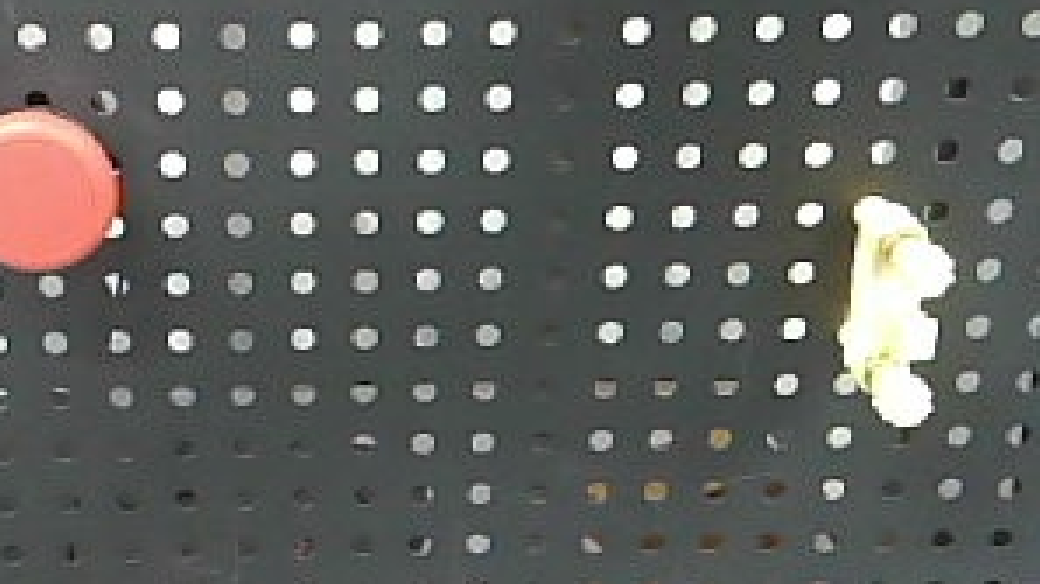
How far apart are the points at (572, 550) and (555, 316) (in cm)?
7.0
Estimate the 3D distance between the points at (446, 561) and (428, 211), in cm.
10.2
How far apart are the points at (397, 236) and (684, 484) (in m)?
0.104
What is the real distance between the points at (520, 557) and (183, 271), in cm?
12.4
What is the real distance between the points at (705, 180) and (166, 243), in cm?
13.4
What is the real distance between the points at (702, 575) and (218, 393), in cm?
14.3
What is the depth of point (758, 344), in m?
0.444
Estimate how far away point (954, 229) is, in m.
0.436
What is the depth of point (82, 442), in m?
0.452
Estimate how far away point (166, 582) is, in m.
0.473
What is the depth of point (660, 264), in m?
0.432
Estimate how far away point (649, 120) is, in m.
0.416
